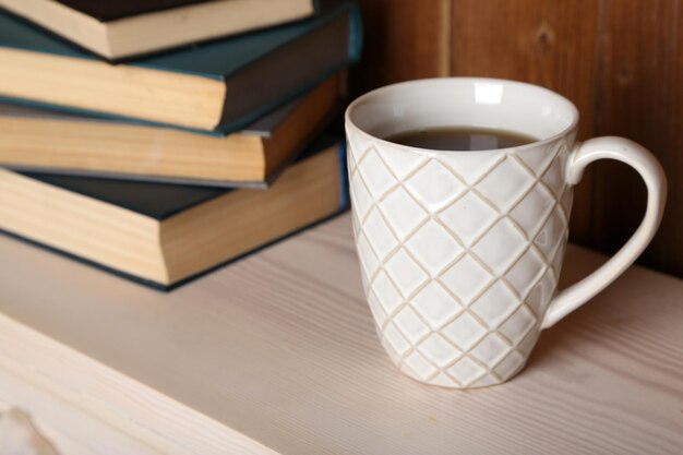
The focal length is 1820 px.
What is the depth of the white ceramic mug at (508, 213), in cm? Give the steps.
Edge pixels: (349, 195), (667, 195)
Real size ≈ 13.1 cm
Apparent size = 667 − 349 = 318 px
Distance = focal length × real size / apparent size = 1820 × 13.1 / 318 = 75.0 cm
